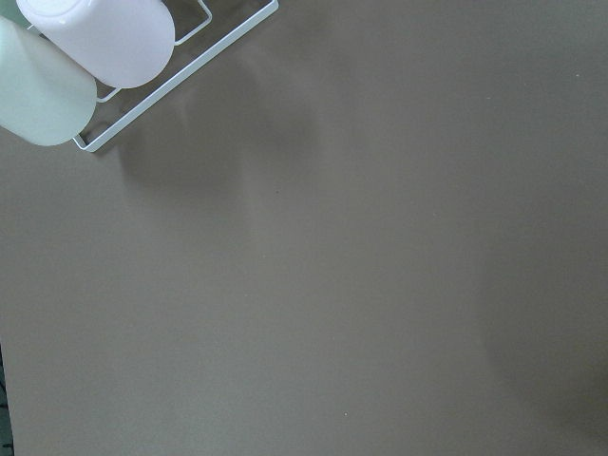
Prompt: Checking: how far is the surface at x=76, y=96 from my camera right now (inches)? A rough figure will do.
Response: 13 in

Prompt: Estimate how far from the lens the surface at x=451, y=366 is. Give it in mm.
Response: 383 mm

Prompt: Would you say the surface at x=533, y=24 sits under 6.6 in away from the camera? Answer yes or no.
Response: no

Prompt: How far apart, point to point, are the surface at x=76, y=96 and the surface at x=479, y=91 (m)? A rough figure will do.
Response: 0.33 m

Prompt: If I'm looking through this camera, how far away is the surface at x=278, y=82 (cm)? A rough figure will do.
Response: 41 cm

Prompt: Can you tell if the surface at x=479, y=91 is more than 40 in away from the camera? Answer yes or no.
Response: no

